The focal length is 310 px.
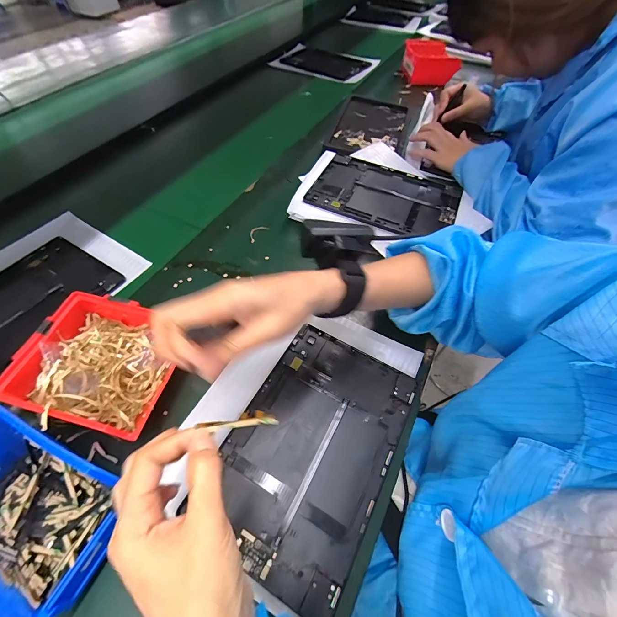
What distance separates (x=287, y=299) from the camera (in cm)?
22.7

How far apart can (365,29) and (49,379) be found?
5.169 ft

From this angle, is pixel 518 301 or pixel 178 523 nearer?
pixel 178 523

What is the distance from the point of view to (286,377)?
1.168 ft

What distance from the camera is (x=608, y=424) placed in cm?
17.1

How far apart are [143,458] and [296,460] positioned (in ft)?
0.530

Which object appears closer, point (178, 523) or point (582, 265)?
point (178, 523)

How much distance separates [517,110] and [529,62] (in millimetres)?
207

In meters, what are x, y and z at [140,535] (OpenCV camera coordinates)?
(-0.090, 0.121, 0.164)

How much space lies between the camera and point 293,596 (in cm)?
25.1

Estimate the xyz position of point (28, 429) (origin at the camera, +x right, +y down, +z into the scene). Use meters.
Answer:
(-0.228, 0.099, 0.251)

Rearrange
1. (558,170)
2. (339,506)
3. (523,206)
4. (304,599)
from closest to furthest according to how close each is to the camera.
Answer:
(304,599), (339,506), (558,170), (523,206)

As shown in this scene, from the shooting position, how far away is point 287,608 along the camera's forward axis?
0.246 metres

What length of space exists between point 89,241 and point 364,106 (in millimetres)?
631

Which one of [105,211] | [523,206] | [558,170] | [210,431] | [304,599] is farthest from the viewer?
[105,211]

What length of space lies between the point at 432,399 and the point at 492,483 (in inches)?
39.27

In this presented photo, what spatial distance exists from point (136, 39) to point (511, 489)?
1540mm

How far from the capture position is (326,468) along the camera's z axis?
307 mm

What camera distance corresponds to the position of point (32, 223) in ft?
3.025

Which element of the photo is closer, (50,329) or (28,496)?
(28,496)

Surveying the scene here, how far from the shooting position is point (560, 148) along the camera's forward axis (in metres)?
0.432

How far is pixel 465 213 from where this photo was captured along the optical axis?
1.663 feet

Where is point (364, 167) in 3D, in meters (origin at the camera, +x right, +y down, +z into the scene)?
(0.101, -0.257, 0.560)
